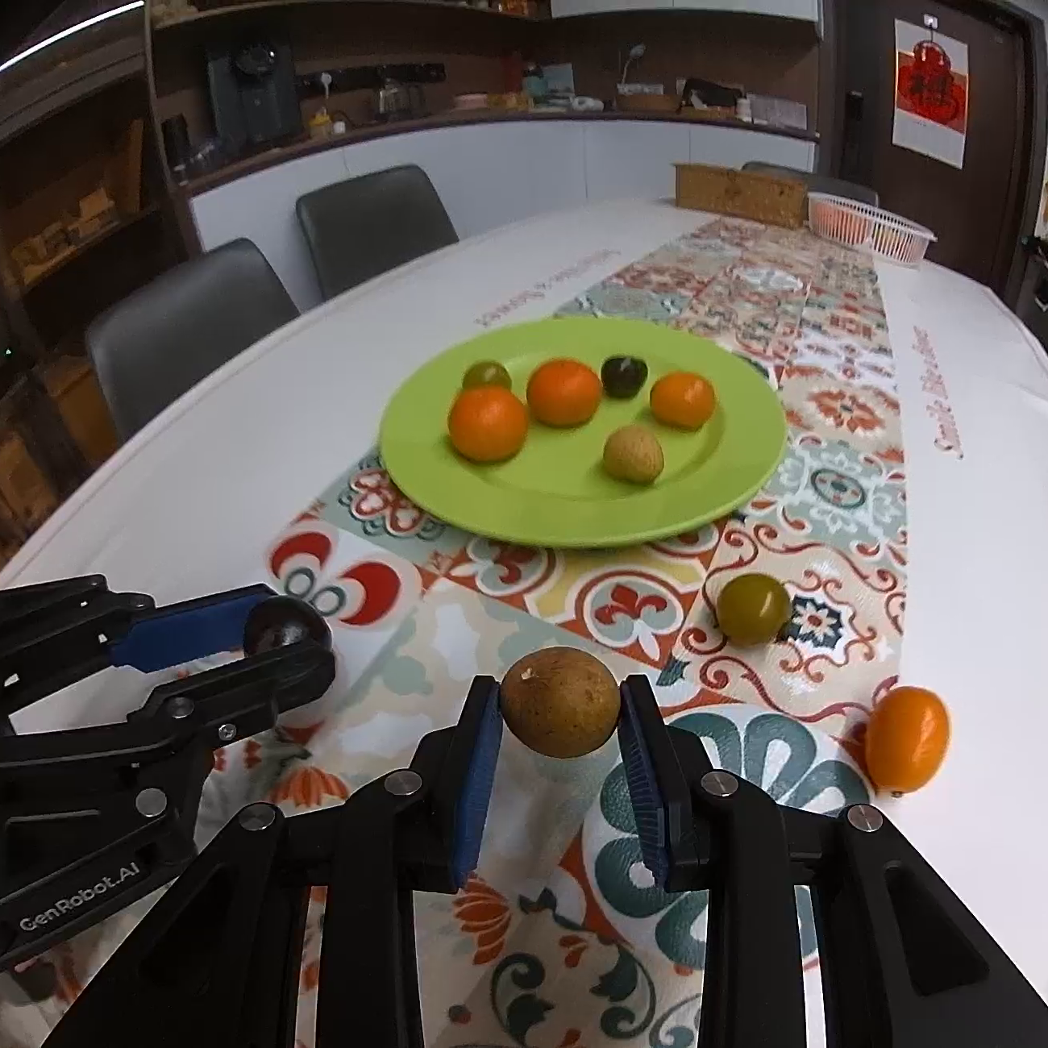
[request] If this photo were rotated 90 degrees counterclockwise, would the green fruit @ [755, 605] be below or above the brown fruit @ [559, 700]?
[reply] Above
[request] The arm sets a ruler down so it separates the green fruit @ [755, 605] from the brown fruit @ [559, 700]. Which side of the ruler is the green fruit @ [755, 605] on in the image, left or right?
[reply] Right
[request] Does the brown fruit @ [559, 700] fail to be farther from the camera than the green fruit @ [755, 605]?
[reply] Yes
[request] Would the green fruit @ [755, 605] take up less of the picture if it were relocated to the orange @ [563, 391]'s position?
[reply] Yes
